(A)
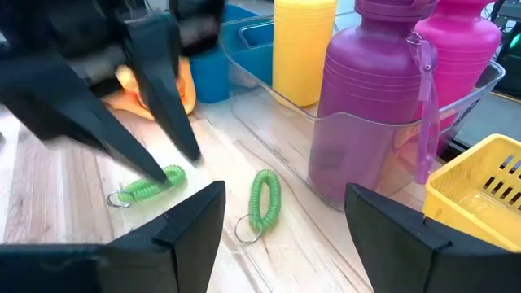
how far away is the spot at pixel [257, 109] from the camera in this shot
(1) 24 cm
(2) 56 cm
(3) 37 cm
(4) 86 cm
3
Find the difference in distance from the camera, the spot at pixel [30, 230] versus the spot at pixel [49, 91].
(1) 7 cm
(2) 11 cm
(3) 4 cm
2
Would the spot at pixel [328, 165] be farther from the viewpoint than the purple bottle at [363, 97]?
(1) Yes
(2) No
1
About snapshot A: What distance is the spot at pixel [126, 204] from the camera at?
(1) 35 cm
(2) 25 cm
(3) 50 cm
2
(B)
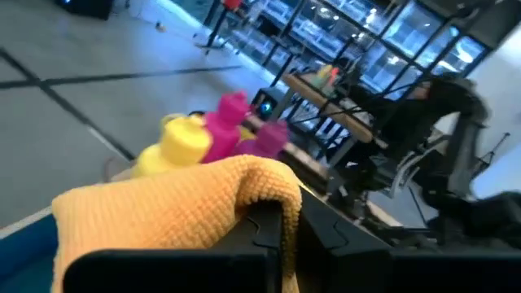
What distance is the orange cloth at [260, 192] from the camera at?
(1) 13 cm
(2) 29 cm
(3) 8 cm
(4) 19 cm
3
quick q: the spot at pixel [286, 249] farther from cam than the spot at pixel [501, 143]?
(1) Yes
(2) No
2
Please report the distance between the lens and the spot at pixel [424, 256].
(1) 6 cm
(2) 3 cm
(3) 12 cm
2
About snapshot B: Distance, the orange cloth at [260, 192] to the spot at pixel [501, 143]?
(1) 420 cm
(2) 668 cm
1
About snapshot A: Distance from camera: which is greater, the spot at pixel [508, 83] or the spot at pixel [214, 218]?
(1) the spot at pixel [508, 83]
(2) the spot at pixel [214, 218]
1
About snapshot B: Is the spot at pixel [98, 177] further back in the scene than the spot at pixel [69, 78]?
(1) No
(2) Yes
1
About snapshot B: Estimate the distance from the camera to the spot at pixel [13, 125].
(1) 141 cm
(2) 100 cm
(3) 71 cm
1
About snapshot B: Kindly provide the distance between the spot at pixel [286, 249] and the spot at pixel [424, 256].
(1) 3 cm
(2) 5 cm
2
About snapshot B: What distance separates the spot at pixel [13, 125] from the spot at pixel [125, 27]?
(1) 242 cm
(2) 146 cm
1
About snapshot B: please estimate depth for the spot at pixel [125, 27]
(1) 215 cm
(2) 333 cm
2
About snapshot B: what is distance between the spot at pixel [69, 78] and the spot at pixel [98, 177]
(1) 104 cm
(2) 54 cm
1
